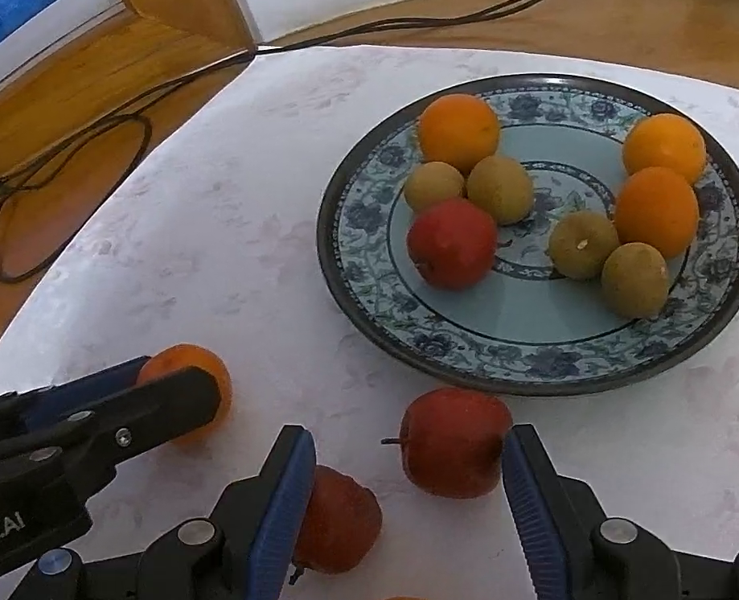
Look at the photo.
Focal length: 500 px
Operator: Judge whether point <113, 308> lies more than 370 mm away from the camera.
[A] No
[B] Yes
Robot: A
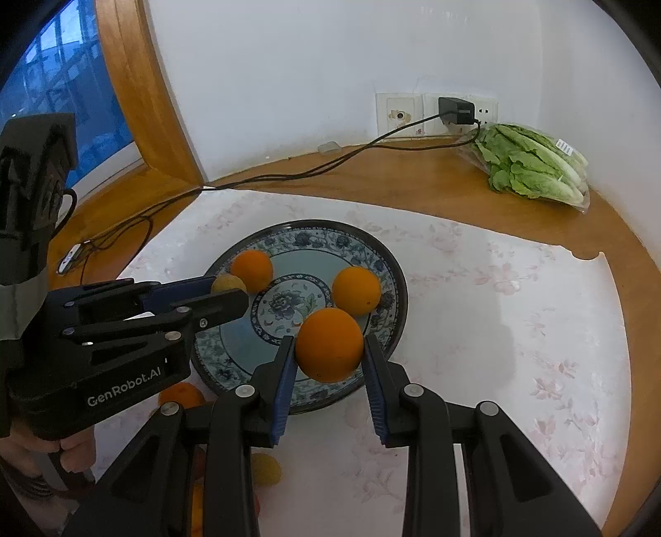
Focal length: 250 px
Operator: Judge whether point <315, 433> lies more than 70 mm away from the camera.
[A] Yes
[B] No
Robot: A
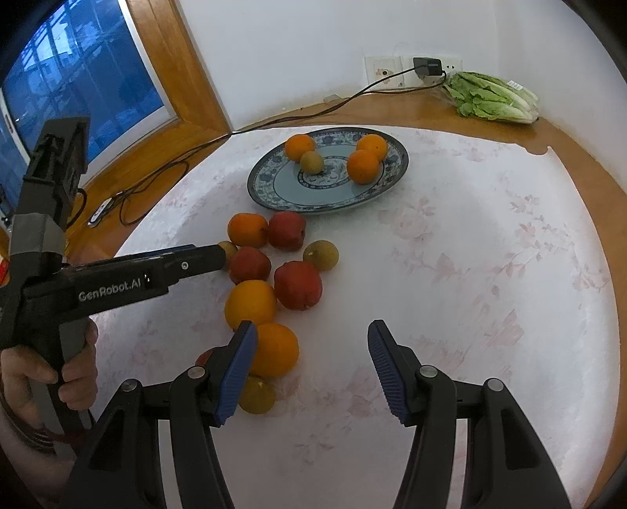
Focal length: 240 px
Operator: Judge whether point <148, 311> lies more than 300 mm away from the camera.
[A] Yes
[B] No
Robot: B
